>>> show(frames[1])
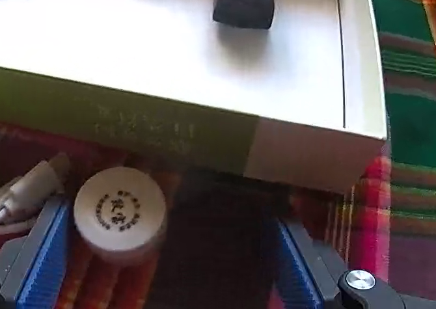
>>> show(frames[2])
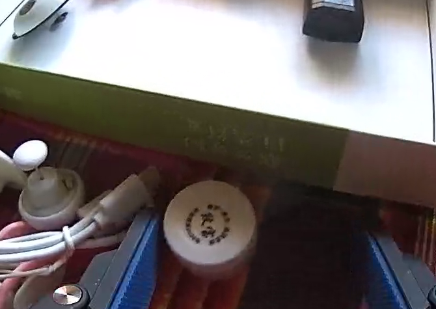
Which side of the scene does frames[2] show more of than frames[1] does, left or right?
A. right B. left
B
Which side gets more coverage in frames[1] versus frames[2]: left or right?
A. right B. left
A
